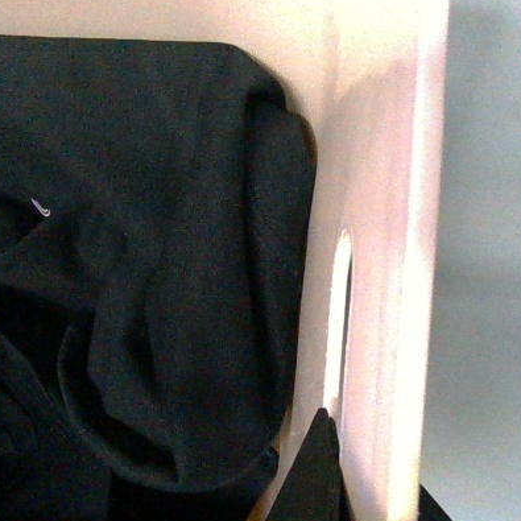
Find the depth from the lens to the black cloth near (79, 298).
22.2cm.
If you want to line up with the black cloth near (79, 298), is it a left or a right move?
Pretty sure it's left.
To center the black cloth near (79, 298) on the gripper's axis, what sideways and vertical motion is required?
Move 9.4cm to the left and 3.9cm down.
